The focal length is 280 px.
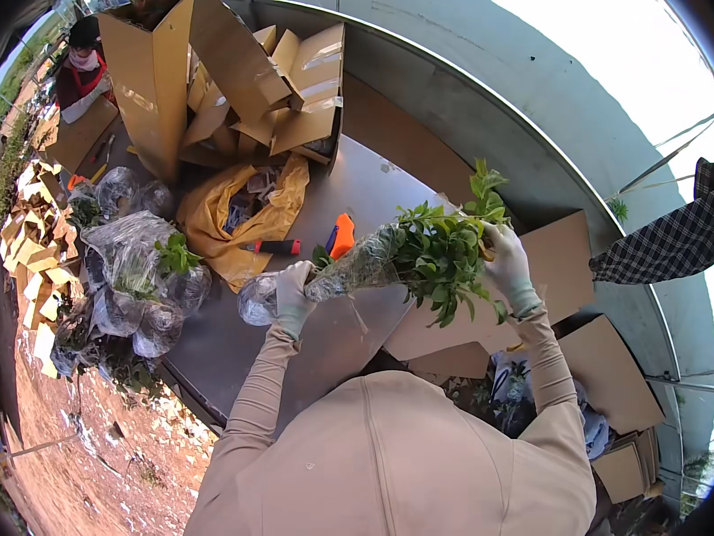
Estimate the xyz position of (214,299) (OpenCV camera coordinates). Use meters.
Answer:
(-0.425, 0.093, 0.741)

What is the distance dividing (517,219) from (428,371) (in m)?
0.945

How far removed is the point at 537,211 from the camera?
0.896 m

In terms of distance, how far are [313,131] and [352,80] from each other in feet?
2.152

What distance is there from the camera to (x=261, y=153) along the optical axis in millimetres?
758

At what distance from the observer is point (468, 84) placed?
68.9 centimetres

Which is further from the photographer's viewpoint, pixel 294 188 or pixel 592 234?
pixel 592 234

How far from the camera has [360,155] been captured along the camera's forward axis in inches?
31.69

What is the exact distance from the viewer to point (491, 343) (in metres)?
1.401

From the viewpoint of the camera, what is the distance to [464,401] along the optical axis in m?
1.452

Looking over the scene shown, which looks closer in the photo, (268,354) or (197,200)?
(268,354)

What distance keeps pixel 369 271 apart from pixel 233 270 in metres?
0.442

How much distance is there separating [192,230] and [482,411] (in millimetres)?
1788

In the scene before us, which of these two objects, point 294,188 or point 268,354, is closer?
point 268,354

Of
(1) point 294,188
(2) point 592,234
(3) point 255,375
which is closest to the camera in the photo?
(3) point 255,375

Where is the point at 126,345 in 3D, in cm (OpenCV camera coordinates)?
(-67.9, 22.4, 57.2)

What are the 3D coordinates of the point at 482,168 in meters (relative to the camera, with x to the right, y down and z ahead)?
(0.354, -0.281, 0.680)

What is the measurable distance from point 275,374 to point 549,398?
0.479m

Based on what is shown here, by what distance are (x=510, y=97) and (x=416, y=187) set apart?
4.430ft

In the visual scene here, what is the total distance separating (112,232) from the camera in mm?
328

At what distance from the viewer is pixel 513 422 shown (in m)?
1.329

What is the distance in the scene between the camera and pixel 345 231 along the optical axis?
694mm

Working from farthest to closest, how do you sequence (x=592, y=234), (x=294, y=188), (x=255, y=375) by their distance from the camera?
(x=592, y=234) > (x=294, y=188) > (x=255, y=375)
